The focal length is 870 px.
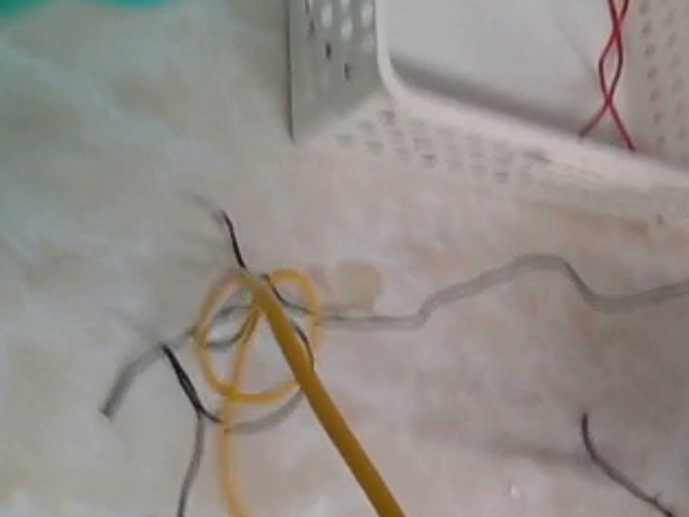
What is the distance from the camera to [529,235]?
1.482 ft

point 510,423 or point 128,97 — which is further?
point 510,423

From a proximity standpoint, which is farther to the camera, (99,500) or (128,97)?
(128,97)

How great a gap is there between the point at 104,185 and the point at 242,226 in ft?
0.18

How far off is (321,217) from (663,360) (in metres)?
0.24

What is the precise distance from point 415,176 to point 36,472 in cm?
21.4

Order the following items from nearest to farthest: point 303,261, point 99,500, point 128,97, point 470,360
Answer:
point 99,500
point 128,97
point 303,261
point 470,360

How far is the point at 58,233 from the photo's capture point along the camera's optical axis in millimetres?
321

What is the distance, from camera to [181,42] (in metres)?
0.37

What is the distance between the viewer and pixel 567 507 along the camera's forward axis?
0.42 meters

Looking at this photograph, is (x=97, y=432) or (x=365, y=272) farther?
(x=365, y=272)

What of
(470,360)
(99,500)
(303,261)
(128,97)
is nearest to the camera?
(99,500)

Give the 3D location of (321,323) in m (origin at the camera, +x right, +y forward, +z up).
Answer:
(-0.009, 0.369, -0.028)

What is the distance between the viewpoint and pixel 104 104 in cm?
34.3

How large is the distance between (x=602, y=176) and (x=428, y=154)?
0.259 ft

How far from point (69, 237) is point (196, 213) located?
0.05 metres

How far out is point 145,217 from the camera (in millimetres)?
340

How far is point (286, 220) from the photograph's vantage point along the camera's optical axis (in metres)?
0.37

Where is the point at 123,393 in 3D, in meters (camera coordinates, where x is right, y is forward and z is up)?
(-0.078, 0.318, -0.049)

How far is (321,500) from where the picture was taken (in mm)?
347

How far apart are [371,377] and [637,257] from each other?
20.8cm

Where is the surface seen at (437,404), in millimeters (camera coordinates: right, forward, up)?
(43, 391, -67)

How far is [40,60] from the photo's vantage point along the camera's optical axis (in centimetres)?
33.4
